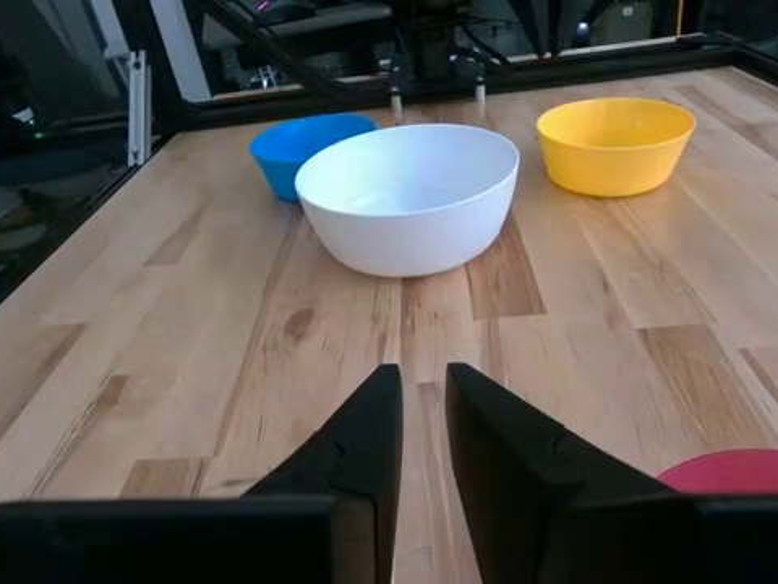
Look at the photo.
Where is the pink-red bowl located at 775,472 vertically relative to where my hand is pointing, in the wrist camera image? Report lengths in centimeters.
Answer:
down by 6
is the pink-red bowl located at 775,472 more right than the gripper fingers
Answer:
Yes
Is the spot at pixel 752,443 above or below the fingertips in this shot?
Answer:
Below
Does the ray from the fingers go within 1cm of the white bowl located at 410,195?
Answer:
No
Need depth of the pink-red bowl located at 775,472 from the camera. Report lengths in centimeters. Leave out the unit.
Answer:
17
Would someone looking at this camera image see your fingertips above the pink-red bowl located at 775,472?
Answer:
Yes
